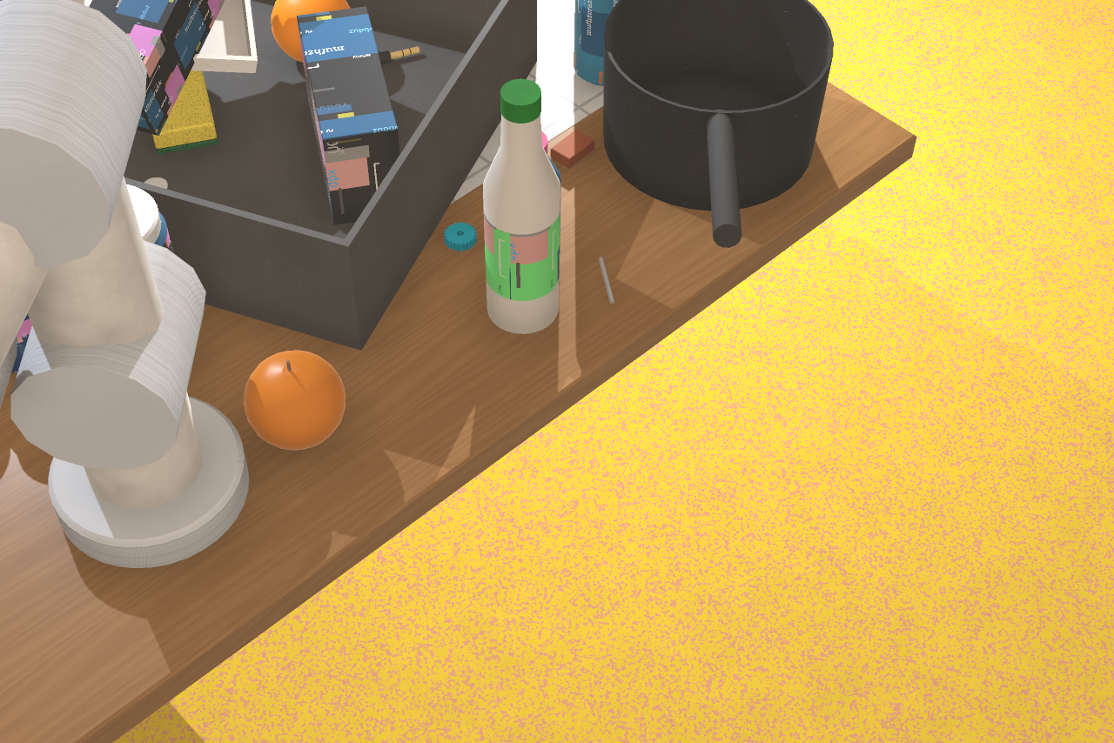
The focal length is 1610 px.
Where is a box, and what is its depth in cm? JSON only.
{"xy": [348, 107], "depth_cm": 135.4}
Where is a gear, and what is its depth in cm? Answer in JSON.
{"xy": [459, 237], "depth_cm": 138.9}
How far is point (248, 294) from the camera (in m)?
1.31
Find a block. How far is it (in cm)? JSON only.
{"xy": [572, 149], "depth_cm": 145.8}
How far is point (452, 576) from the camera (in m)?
2.02
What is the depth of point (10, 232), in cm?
92.5
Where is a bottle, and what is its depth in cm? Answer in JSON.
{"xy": [521, 218], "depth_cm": 122.8}
